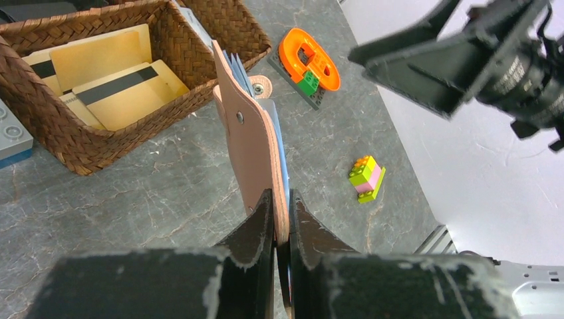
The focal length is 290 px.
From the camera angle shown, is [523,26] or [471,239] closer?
[523,26]

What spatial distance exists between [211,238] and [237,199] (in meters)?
0.06

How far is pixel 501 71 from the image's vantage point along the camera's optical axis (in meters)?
0.24

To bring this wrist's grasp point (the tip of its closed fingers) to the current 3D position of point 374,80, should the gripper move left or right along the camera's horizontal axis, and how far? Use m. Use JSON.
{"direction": "right", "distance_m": 0.074}

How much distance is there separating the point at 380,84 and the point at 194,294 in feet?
0.78

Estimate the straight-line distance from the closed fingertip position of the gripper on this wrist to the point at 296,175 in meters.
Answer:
0.29

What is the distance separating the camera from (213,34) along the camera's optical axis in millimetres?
409

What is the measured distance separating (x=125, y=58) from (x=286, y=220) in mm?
275

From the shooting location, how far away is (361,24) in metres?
0.83

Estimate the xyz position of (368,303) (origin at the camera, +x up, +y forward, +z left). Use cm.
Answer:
(-1.5, 3.1, -0.9)

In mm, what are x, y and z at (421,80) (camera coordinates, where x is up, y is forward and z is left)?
(65, 233, -110)

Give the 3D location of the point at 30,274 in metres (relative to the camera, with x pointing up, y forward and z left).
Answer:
(-0.083, 0.207, 0.186)

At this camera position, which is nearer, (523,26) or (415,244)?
(523,26)

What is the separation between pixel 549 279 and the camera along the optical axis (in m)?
0.39

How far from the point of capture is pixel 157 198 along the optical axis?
11.27 inches

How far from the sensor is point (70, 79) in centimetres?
24.5

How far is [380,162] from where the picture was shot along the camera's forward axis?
0.64 meters

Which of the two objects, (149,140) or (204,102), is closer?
(149,140)

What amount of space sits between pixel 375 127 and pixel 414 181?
18.1 cm

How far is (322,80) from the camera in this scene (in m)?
0.54

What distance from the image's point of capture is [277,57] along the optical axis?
496 millimetres

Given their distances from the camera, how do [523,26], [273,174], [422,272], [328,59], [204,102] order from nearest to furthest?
[422,272] → [273,174] → [523,26] → [204,102] → [328,59]

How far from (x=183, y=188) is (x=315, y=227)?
0.810 ft

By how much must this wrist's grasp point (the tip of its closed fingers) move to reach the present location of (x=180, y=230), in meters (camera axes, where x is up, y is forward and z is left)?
(-0.053, 0.141, 0.106)

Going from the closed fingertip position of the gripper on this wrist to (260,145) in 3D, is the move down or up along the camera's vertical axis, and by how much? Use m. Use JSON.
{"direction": "up", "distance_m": 0.025}

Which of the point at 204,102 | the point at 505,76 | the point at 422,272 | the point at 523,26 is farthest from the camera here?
the point at 204,102

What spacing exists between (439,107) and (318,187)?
25.3cm
